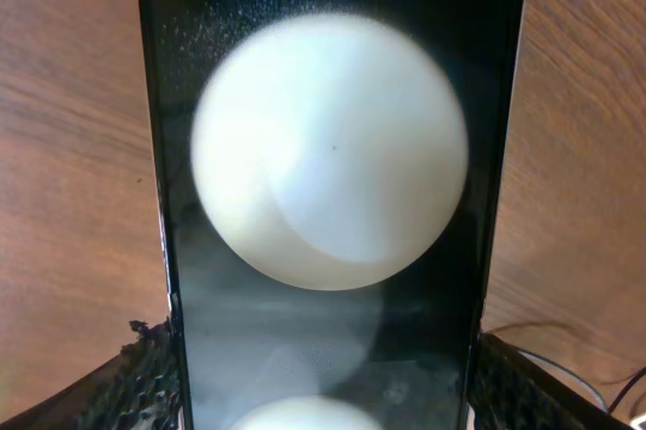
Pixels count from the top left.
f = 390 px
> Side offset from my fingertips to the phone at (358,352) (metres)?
right by 0.007 metres
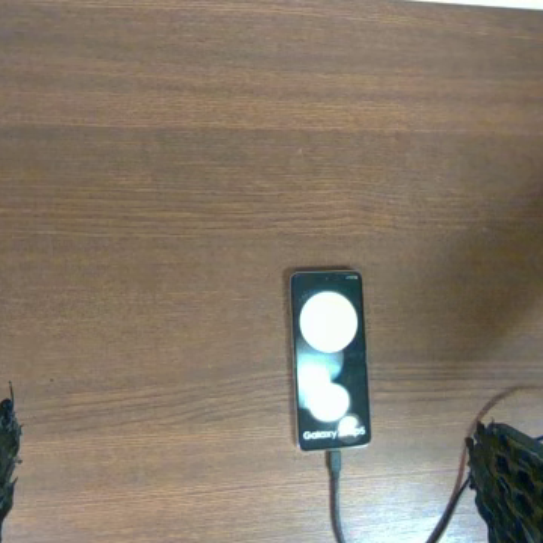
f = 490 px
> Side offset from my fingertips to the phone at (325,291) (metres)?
right by 0.067 metres
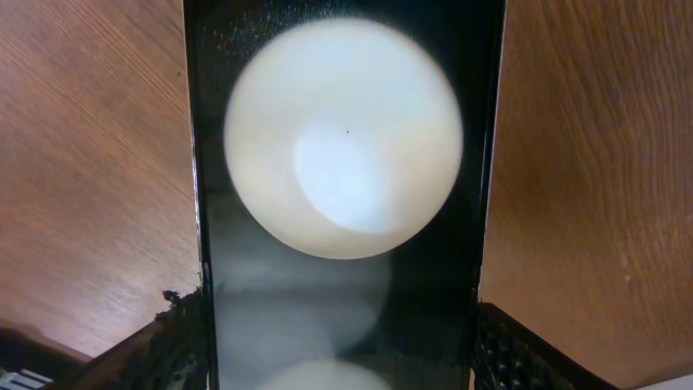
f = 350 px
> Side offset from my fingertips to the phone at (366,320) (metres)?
right by 0.006 metres
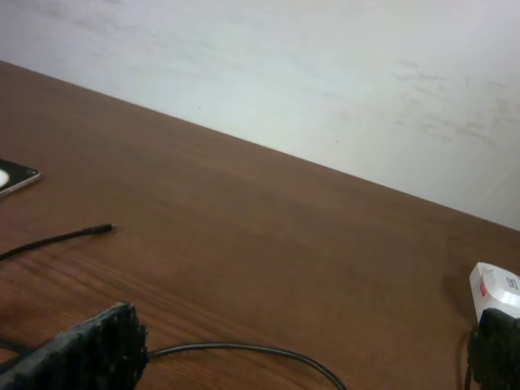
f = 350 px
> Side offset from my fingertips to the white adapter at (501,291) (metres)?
right by 0.181 metres
